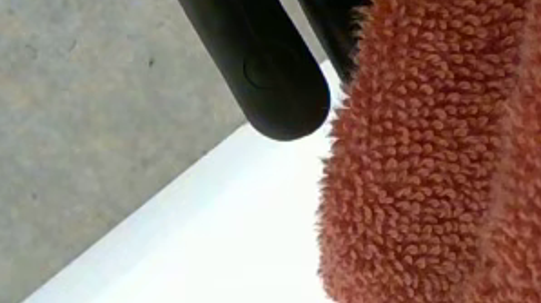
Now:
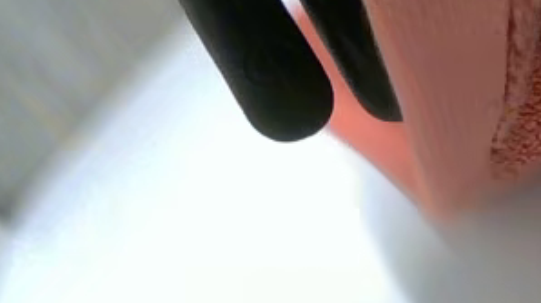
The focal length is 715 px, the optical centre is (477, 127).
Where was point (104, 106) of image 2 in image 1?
[16, 300]
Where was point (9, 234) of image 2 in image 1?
out of view
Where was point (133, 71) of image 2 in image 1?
[50, 270]
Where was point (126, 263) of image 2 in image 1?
out of view
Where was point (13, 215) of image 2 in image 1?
out of view
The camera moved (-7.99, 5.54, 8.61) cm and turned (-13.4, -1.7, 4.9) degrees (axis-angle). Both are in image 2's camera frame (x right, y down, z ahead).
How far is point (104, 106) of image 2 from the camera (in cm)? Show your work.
Match in image 1: (16, 300)
Lens distortion: too large to triangulate
Depth ≈ 59.8 cm
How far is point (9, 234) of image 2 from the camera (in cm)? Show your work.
Match in image 1: out of view, so can't triangulate
Depth ≈ 54.8 cm
